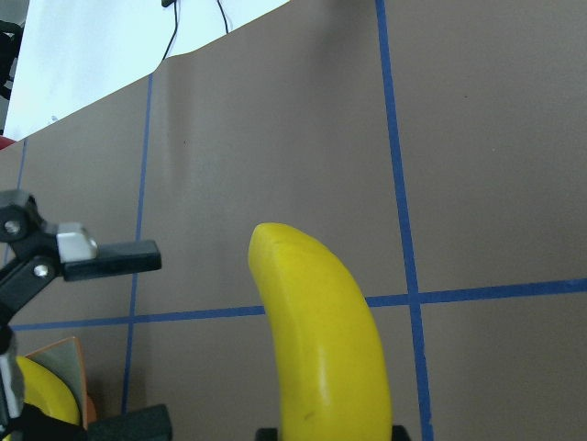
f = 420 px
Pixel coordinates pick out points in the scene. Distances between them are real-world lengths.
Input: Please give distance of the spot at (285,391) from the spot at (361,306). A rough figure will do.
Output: Approx. 0.04 m
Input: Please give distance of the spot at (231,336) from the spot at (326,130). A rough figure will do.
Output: Approx. 0.26 m
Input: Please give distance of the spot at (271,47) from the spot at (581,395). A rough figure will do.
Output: Approx. 0.50 m
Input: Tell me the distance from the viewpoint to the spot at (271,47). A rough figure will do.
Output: Approx. 0.57 m
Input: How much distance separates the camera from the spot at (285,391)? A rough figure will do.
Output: Approx. 0.13 m
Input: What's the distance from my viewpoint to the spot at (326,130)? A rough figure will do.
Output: Approx. 0.49 m
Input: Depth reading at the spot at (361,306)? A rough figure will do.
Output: Approx. 0.15 m
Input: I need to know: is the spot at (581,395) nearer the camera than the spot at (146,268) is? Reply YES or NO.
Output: NO
